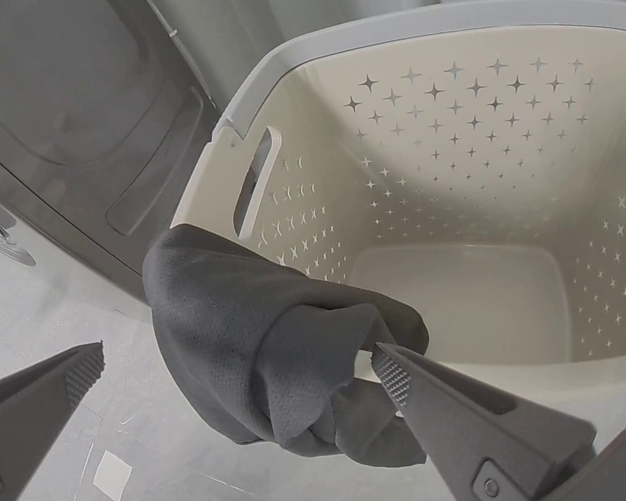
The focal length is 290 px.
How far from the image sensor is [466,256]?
43.7 cm

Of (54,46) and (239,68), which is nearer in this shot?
(54,46)

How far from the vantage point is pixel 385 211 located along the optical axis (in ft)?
1.367

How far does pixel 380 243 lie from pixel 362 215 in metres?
0.078

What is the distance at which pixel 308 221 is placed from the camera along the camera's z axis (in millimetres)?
322

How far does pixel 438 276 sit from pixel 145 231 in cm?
42.4

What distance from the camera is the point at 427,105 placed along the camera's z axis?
0.851ft

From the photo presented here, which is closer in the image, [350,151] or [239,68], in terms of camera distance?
[350,151]

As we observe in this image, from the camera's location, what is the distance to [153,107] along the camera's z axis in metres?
0.335

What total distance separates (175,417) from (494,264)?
55.3cm

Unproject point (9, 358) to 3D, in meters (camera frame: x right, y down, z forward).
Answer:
(-0.904, 0.403, 0.570)

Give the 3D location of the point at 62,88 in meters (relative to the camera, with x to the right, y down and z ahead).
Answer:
(-0.263, -0.171, 0.200)

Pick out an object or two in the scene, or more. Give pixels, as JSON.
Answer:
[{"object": "cloth", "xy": [254, 337]}]

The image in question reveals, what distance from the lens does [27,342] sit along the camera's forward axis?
58.7cm

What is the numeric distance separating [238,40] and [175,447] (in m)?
0.803

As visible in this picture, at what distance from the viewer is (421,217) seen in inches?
16.19

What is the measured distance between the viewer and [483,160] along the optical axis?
11.88 inches

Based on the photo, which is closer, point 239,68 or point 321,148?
point 321,148
